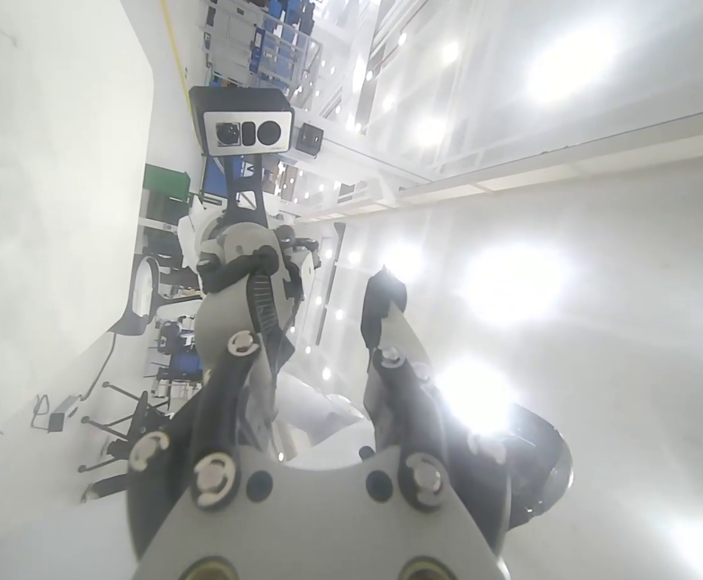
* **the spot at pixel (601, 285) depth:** 223 centimeters
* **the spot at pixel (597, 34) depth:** 231 centimeters
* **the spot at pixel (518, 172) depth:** 254 centimeters
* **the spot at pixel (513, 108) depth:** 306 centimeters
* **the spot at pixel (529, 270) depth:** 260 centimeters
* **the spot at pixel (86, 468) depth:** 200 centimeters
